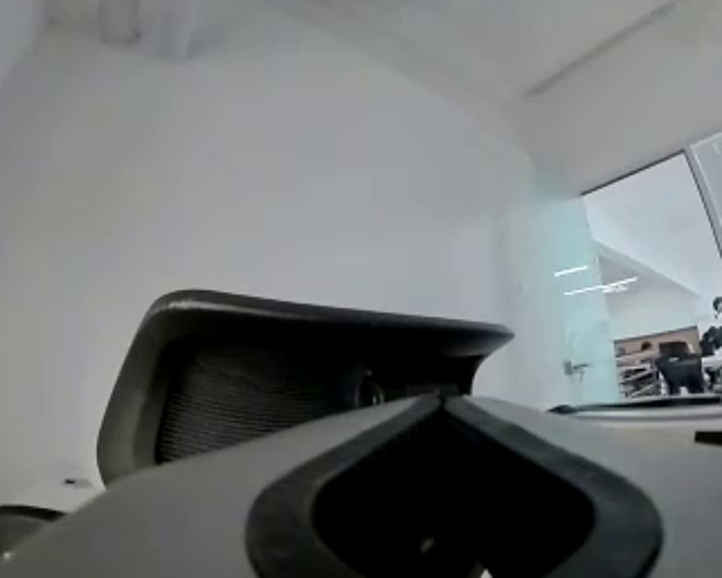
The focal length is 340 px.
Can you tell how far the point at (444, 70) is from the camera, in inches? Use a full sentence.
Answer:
The point at (444, 70) sits 75 in from the camera.
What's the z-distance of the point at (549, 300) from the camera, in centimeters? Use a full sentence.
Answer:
The point at (549, 300) sits 187 cm from the camera.
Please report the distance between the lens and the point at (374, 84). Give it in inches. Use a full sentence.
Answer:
Seen from the camera, the point at (374, 84) lies at a depth of 64 in.
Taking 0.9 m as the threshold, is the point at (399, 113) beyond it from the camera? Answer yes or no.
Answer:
yes
